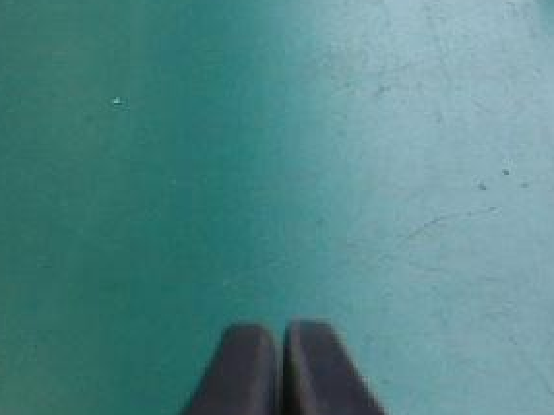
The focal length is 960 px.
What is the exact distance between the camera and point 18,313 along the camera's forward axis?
0.346 metres

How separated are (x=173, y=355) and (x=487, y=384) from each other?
0.336 feet

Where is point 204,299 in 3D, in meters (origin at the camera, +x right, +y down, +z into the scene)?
(-0.026, 0.032, 0.341)

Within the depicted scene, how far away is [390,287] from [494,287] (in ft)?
0.116

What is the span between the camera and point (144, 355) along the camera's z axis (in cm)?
32.6

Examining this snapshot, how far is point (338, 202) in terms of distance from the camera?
368 mm

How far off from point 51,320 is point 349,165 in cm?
12.9

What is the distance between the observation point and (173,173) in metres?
0.392

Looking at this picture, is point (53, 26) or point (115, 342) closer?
point (115, 342)

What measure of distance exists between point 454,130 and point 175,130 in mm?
119

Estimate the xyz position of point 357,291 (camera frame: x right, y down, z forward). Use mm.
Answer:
(28, 29, 334)

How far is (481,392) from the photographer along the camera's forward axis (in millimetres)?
300

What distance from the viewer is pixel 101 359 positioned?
327mm

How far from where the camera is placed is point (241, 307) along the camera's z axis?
1.102 feet

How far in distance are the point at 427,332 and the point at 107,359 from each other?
0.351ft

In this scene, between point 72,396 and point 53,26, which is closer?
point 72,396

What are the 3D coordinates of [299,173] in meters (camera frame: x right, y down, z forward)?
(0.009, -0.014, 0.382)

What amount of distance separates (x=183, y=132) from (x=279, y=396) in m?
0.319

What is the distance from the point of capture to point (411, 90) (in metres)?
0.414

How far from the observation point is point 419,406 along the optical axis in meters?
0.297
